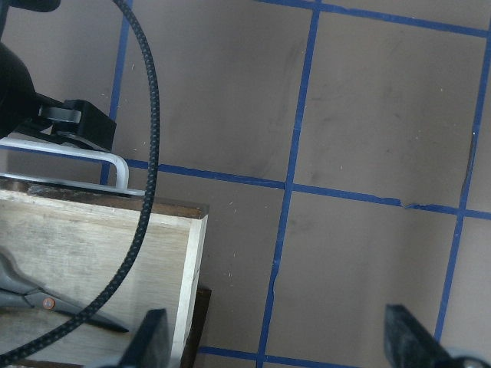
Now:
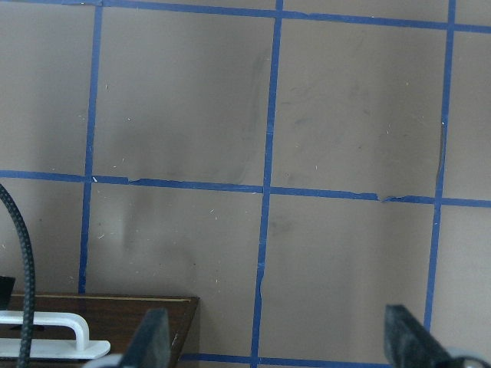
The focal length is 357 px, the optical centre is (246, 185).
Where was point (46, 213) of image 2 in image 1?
hidden
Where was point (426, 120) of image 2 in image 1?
[458, 129]
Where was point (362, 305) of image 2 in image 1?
[375, 311]
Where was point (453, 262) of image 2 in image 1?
[470, 275]
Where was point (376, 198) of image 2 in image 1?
[399, 204]
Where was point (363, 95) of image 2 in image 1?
[396, 98]
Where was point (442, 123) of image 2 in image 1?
[473, 134]
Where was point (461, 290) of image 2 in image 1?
[475, 304]
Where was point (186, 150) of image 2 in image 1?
[209, 139]
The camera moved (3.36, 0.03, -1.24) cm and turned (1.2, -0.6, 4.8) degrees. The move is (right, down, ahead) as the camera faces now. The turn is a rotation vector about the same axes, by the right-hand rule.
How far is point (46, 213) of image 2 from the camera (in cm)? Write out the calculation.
In image 1: hidden, so can't triangulate
Estimated depth ~ 48.3 cm
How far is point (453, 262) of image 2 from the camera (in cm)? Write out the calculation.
In image 1: (470, 275)
Lens distortion: small
Without the rotation = (470, 275) rotated by (-1.2, 0.6, -4.8) degrees = (484, 264)
Parallax in x = 484 - 453 = 31 px
Pixels from centre = 484 - 246 = 238 px
Depth = (focal length * move right - pixels from centre * move ahead) / parallax = (357 * 3.36 - 238 * (-1.24)) / 31 = (1199.52 - (-295.12)) / 31 = 1494.64 / 31 = 48.2 cm
